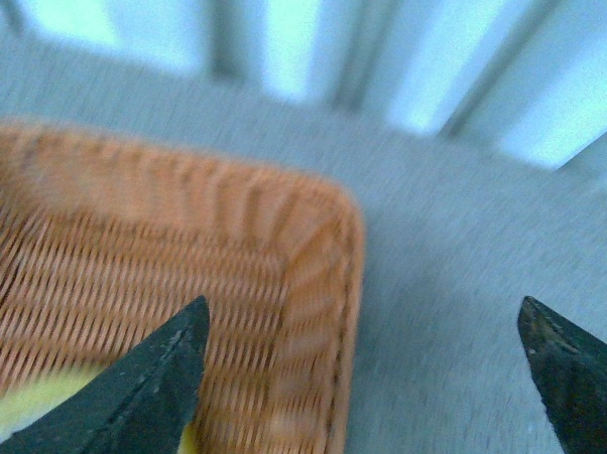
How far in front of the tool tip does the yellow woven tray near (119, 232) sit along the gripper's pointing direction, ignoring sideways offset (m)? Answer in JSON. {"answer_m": 0.157}
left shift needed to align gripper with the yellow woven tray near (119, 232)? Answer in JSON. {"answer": true}
